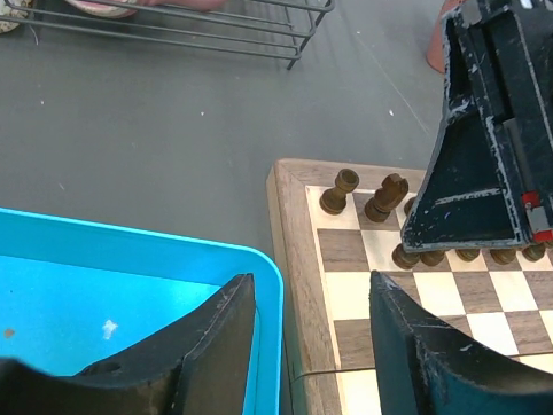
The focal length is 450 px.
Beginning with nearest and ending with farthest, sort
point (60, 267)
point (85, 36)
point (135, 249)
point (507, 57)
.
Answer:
point (507, 57), point (135, 249), point (60, 267), point (85, 36)

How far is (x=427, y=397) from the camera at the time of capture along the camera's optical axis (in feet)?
0.235

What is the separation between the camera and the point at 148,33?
36.9 centimetres

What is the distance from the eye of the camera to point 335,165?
314 mm

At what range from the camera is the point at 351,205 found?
29.8 centimetres

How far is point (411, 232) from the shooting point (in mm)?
235

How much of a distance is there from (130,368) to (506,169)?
0.500 ft

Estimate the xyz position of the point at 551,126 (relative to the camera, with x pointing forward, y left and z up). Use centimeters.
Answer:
(14.9, -9.5, 2.8)

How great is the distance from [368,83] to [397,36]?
0.311 feet

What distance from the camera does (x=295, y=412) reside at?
0.234 meters

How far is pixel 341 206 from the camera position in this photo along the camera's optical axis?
28.8cm

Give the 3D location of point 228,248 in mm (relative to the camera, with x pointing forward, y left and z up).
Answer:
(221, 23, -20)

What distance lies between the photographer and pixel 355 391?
9.10 inches

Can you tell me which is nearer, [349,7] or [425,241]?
[425,241]

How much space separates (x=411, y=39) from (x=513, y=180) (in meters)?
0.351

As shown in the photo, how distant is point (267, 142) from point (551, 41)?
21.4 centimetres

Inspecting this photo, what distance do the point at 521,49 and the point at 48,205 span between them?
0.839 ft

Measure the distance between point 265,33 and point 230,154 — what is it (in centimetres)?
14.4

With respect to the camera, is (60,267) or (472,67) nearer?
(472,67)

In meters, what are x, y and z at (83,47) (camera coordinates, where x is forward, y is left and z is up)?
(0.344, 0.142, 0.118)

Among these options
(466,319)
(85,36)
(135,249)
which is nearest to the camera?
(135,249)

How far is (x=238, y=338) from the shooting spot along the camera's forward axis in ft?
0.382

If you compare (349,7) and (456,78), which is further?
(349,7)
